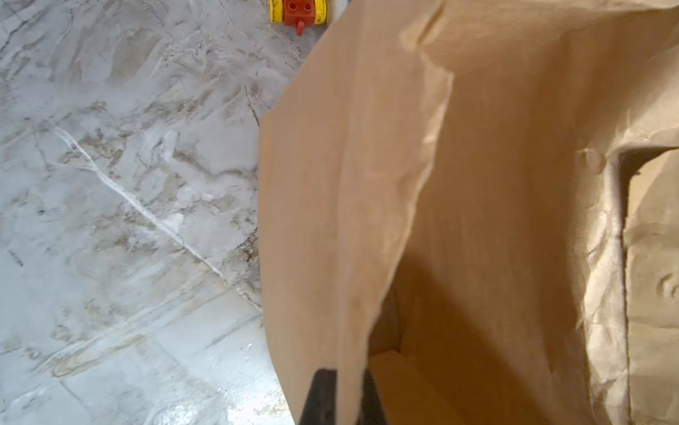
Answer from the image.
- How far away from the viewer does point (650,129) sit, in mm?
= 118
- How far away from the viewer does point (54,59) sit, in mm?
= 324
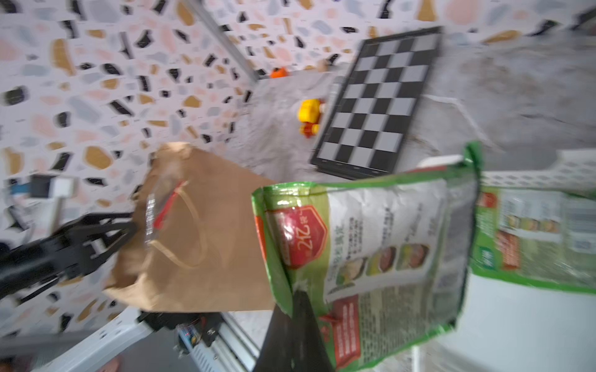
- How far away from the viewer does point (473,19) sit, in mm?
= 421
- How far away from the viewer does point (482,325) sit, in mm?
= 286
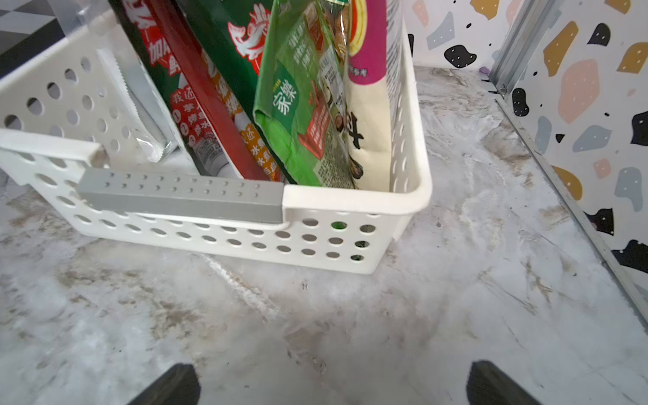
- How far away from the viewer does point (86,297) sit, in mm?
= 167
- How far away from the viewer does point (39,323) sit, in mm?
= 158
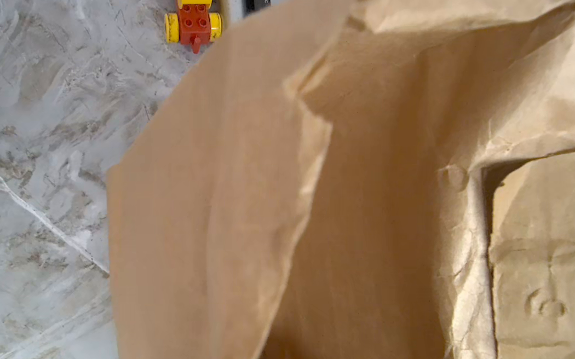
- How far away from the viewer does point (561,186) sit, in mm?
= 158
- How far away from the viewer does point (462,233) sit, in mm?
= 166
